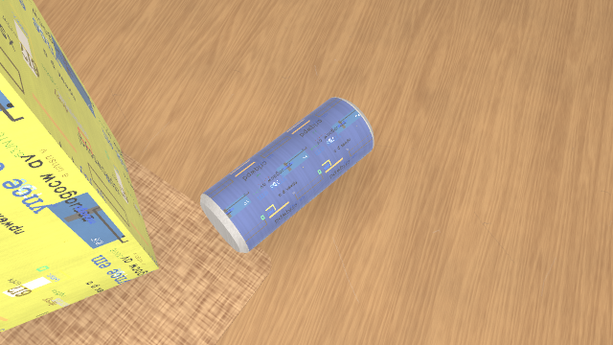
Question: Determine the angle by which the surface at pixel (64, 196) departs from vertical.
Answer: About 0°

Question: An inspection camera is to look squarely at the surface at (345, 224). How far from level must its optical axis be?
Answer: About 90°

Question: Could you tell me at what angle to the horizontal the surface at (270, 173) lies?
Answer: About 4°

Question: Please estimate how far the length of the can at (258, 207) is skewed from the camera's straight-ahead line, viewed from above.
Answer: About 44°

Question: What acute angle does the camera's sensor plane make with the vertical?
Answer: About 63°

